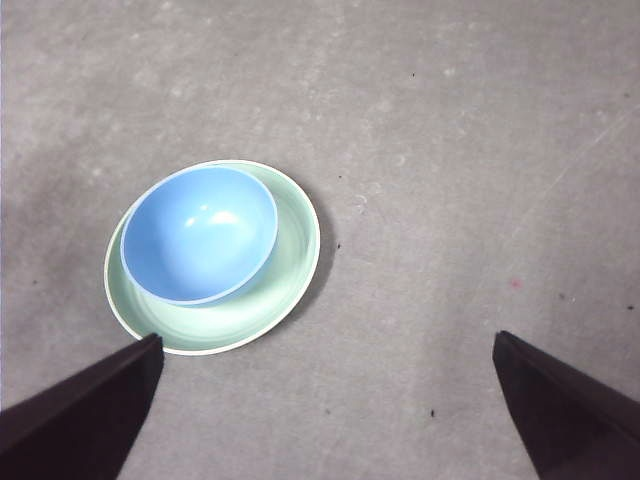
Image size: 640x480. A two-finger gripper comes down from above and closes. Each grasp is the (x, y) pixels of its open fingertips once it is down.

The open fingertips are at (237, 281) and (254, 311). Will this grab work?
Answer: Yes

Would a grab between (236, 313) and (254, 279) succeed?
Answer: No

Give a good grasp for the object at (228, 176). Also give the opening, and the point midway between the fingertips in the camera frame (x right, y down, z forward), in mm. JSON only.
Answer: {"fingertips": [[189, 339], [190, 266]], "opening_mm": 66, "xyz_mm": [-116, 53, 381]}

